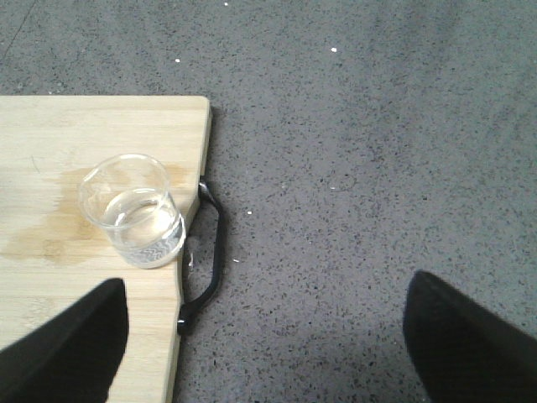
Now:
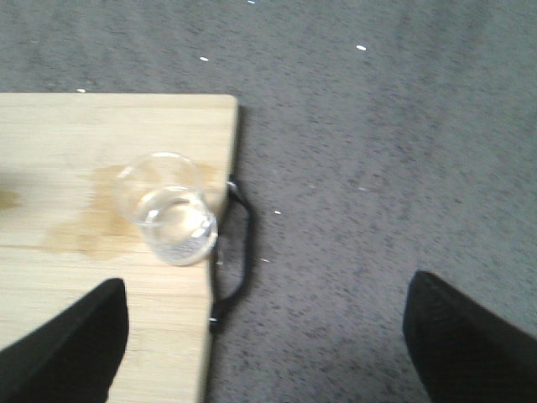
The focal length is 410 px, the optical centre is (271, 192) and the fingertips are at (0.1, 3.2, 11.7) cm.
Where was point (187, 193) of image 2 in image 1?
[156, 195]
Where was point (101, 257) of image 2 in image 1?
[68, 262]
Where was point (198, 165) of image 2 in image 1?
[167, 167]
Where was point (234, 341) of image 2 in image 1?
[203, 342]
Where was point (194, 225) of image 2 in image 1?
[162, 227]
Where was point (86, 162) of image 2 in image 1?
[53, 165]
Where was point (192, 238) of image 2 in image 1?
[160, 240]
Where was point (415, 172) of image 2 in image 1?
[385, 171]
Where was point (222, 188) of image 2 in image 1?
[193, 189]
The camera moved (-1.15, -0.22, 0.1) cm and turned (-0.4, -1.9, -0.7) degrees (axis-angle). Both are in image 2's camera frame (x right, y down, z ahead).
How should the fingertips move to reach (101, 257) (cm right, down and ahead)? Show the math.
In image 1: (68, 262)
Lens distortion: small
Corrected for the turn = (68, 262) rotated by (0.4, 1.9, 0.7) degrees = (84, 256)
Disparity in x = 84 - 101 = -17 px
Pixels from centre = 84 - 271 = -187 px
Depth = (focal length · move right - pixels from centre · move ahead) / disparity = (410 · (-1.15) - (-187) · 0.1) / (-17) = (-471.5 - (-18.7)) / (-17) = -452.8 / (-17) = 26.6 cm
Right of the camera ≈ -10.9 cm
Down from the camera ≈ 4.1 cm
Offset = (right, down, depth) - fingertips = (-10.9, 4.1, 26.6) - (0.1, 3.2, 11.7) = (-11.0, 0.9, 14.9) cm
Would the fingertips close on that exact spot? no
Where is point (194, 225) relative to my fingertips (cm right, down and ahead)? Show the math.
In image 1: (162, 227)
Lens distortion: small
Corrected for the turn = (162, 227) rotated by (0.4, 1.9, 0.7) degrees = (176, 223)
Disparity in x = 176 - 194 = -18 px
Pixels from centre = 176 - 271 = -95 px
Depth = (focal length · move right - pixels from centre · move ahead) / disparity = (410 · (-1.15) - (-95) · 0.1) / (-18) = (-471.5 - (-9.5)) / (-18) = -462 / (-18) = 25.7 cm
Right of the camera = (x - centre x) · depth / focal length = (194 - 271) · 25.7 / 410 = -4.8 cm
Down from the camera = (y - centre y) · depth / focal length = (225 - 192) · 25.7 / 410 = 2.1 cm
Offset = (right, down, depth) - fingertips = (-4.8, 2.1, 25.7) - (0.1, 3.2, 11.7) = (-4.9, -1.1, 14.0) cm
Would the fingertips close on that exact spot? no
